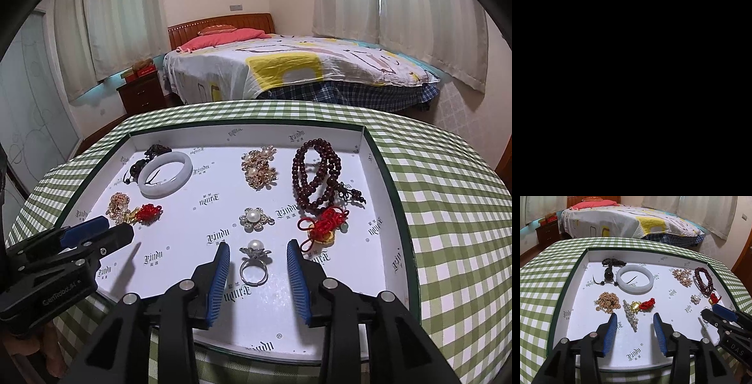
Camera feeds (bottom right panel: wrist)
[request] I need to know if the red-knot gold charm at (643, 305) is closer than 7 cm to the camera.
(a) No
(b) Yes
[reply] (a)
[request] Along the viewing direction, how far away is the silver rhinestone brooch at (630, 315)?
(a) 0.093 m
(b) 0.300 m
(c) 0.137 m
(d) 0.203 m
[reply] (c)
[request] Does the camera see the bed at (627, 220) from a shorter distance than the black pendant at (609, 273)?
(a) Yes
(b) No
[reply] (b)
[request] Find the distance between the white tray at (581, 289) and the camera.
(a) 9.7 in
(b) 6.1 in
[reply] (b)
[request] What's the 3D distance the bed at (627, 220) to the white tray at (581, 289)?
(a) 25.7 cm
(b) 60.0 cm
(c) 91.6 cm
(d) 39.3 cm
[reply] (d)
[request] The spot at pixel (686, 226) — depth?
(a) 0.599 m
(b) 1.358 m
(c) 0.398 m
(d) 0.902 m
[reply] (d)
